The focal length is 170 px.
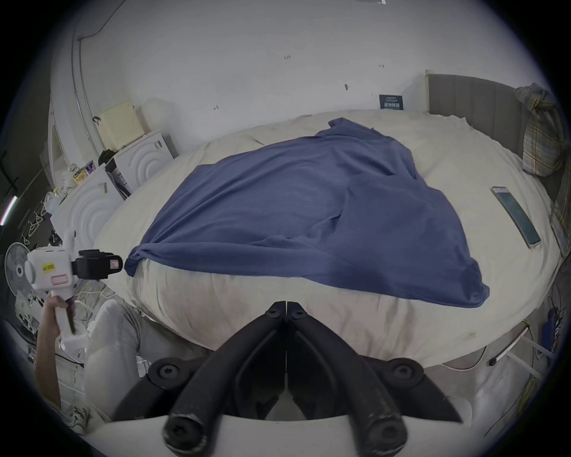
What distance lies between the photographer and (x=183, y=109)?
3.495ft

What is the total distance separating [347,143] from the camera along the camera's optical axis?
1.220 ft

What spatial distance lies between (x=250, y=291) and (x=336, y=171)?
25.6 cm

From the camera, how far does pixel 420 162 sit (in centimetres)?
27.3

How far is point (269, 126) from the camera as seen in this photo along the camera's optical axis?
0.862m

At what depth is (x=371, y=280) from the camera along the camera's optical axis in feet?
0.500

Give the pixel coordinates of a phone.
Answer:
(514, 216)

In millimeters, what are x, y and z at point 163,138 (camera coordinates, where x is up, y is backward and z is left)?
(929, -1282, 1258)

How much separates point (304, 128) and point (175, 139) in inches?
56.61

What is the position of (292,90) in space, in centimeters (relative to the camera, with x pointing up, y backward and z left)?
(94.4, -90.0, -4.9)

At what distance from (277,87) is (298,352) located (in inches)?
52.31

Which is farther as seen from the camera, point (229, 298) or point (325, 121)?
point (325, 121)

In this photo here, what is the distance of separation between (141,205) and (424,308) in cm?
86.2

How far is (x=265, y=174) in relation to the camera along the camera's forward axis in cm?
34.8

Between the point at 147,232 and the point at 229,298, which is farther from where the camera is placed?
the point at 147,232

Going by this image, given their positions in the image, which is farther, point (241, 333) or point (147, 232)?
point (147, 232)

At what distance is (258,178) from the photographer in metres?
0.346

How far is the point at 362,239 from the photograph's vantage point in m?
0.182
